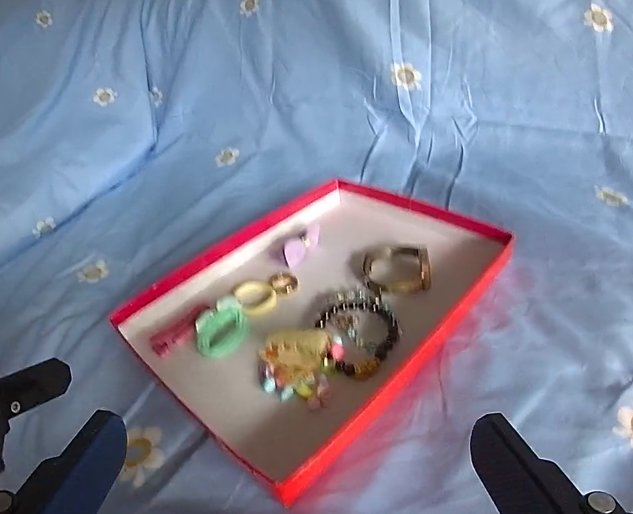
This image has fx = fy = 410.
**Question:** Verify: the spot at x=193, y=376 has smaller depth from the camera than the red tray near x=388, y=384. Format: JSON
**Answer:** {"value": false}

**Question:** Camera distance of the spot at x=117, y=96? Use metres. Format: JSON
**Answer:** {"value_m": 0.764}

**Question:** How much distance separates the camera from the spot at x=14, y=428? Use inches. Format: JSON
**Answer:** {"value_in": 10.6}

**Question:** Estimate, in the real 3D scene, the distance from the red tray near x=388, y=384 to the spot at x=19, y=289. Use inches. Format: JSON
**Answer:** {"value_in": 20.9}

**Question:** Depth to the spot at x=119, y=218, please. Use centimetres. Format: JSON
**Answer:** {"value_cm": 60.0}

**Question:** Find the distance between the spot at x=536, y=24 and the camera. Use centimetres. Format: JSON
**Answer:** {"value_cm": 46.9}

